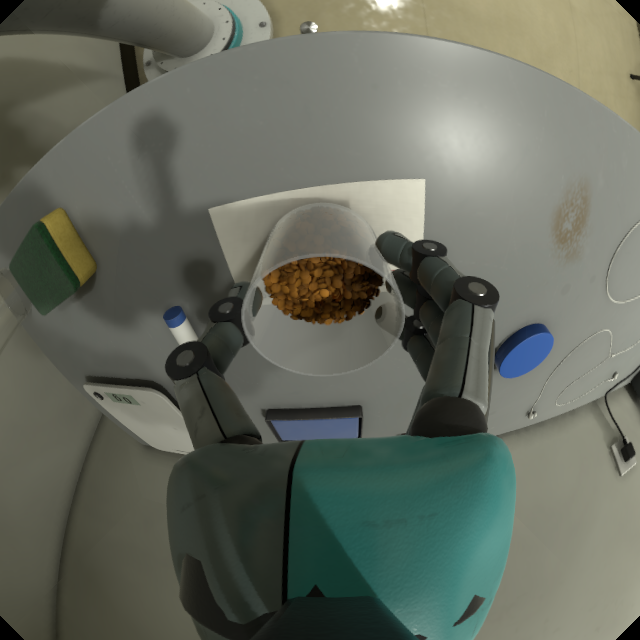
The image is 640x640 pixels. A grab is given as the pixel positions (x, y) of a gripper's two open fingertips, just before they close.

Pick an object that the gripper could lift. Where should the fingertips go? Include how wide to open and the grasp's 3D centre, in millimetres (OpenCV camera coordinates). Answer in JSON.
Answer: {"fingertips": [[31, 222], [79, 297]], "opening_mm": 86, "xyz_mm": [-231, -51, 139]}

